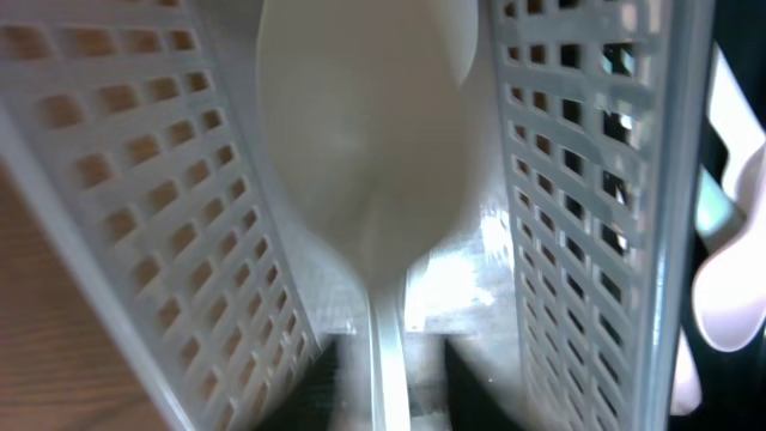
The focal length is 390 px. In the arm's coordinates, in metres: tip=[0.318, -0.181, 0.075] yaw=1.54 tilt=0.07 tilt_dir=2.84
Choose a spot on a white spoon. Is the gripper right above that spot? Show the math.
White spoon: at (357, 87)
Where the gripper would land: (382, 224)
Gap right in the picture ≈ -0.010 m
Gap up in the picture ≈ 0.056 m
Picture right, in the arm's axes = (cos(yaw), sin(yaw)) = (cos(1.54), sin(1.54)) = (0.031, 1.000)
Picture up, in the arm's axes = (-sin(yaw), cos(yaw)) = (-1.000, 0.031)
Move = gap right * picture right + gap up * picture up = -0.010 * (0.031, 1.000) + 0.056 * (-1.000, 0.031) = (-0.056, -0.008) m
Goal = tip + move = (0.318, -0.181) + (-0.056, -0.008) = (0.262, -0.189) m
Length of the move = sqrt((-0.056)^2 + (-0.008)^2) = 0.057 m
Lined up (within 0.02 m)? 0.057 >= 0.02, so no
